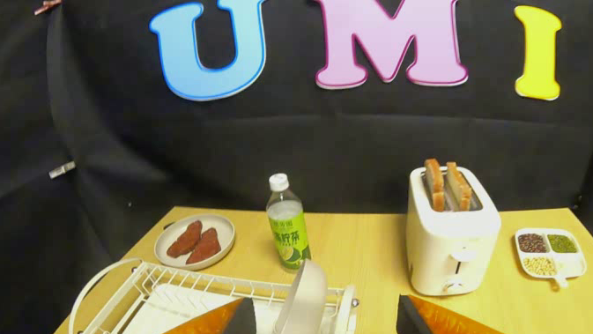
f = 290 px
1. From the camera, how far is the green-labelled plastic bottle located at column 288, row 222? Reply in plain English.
Approximately 456 mm.
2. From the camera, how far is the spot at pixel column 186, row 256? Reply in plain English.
Approximately 566 mm.
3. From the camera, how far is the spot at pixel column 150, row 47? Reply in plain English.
Approximately 627 mm.
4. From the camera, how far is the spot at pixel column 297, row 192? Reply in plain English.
Approximately 737 mm.
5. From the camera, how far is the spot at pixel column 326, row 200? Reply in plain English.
Approximately 736 mm.
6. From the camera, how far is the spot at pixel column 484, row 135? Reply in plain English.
Approximately 599 mm.
